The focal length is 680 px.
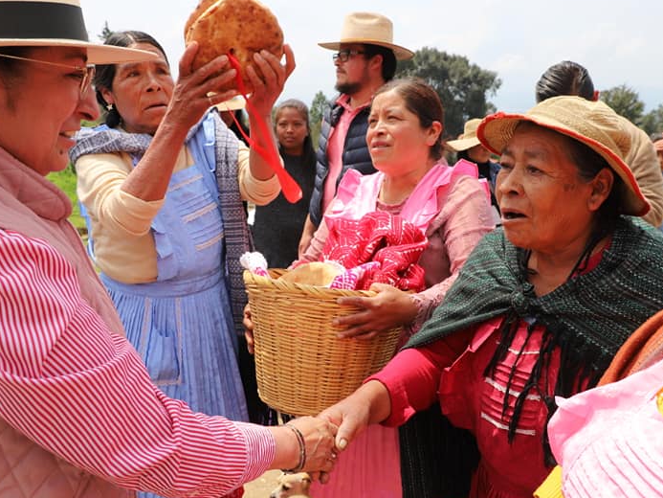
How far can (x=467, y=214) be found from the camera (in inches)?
110

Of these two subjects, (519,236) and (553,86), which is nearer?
(519,236)

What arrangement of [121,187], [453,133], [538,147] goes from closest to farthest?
[538,147], [121,187], [453,133]

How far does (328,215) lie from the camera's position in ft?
10.4

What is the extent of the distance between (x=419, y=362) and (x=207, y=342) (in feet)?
3.45

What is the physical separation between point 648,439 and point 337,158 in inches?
132

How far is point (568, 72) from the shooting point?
437cm

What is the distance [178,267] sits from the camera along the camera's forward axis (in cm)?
292

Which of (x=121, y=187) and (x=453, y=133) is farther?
(x=453, y=133)

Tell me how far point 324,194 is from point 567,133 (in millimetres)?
2693

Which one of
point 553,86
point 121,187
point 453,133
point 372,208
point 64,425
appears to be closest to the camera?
point 64,425

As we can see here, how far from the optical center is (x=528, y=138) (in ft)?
7.20

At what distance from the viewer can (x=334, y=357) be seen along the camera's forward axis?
7.91ft

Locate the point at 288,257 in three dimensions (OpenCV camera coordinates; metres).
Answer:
(-0.39, 0.07, 6.17)

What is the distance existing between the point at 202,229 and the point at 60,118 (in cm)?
142

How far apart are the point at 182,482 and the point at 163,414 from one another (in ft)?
0.55

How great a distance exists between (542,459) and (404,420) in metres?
0.47

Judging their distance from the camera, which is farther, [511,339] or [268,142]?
[268,142]

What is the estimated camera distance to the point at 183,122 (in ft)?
7.85

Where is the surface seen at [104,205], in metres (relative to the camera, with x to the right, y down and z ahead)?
(-0.89, -0.17, 2.68)

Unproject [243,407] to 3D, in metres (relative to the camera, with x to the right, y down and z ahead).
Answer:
(-0.40, 0.72, 3.14)

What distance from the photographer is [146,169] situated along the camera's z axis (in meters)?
2.49

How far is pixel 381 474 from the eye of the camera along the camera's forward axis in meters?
2.70
